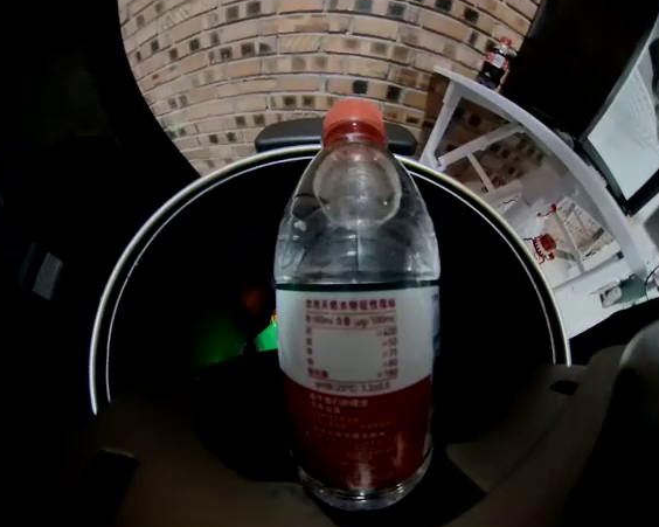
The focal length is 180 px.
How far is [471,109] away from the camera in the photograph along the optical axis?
333mm

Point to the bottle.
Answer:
(358, 313)

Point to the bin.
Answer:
(94, 348)

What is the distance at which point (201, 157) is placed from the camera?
0.616 meters

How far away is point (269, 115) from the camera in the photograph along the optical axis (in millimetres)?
471

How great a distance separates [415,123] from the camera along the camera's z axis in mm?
429

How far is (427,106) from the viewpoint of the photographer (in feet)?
1.219

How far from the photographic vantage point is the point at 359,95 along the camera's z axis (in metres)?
0.389

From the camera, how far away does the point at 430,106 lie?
36.8 centimetres

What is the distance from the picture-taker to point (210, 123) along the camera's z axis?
0.486 m

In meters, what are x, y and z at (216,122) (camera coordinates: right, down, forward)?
(-0.423, -0.499, 0.485)

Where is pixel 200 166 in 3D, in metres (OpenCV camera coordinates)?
(-0.597, -0.428, 0.660)
